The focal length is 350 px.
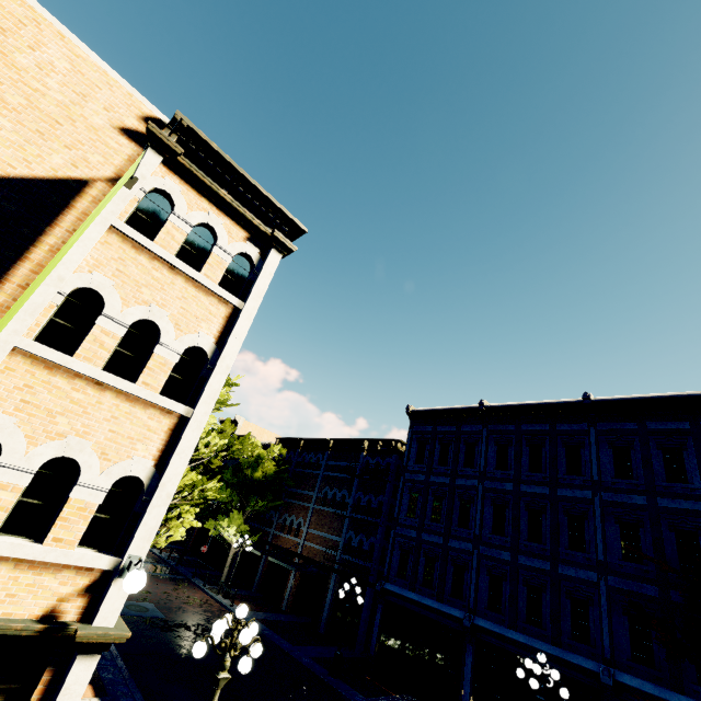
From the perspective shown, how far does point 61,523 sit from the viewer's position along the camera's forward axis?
5117 millimetres

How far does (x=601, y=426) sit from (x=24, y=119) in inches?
806

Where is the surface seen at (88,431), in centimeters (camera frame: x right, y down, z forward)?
(-412, 127, 551)

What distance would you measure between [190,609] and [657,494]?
2275 cm

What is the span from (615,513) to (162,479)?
1636cm

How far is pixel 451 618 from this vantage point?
1574 centimetres

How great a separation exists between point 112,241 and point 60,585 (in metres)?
5.41

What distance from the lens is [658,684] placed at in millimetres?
11195

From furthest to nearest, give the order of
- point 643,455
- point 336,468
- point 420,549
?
point 336,468, point 420,549, point 643,455

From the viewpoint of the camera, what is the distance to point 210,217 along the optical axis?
7.56m

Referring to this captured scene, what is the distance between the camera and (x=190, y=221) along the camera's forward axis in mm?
7199

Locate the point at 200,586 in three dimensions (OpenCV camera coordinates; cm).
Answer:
(-1004, 1586, 2355)

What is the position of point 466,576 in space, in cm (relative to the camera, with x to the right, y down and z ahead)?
(542, 1062, 1645)

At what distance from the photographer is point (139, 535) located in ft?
18.5

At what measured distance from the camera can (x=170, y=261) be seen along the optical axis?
266 inches

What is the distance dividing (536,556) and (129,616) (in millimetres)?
18167

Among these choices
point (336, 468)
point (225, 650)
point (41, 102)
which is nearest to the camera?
point (41, 102)

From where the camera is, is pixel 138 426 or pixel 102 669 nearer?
pixel 138 426

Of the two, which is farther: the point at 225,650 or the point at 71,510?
the point at 225,650

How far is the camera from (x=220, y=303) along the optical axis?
7422mm

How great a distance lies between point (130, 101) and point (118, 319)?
4312 millimetres

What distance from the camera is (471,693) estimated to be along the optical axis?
1412 centimetres
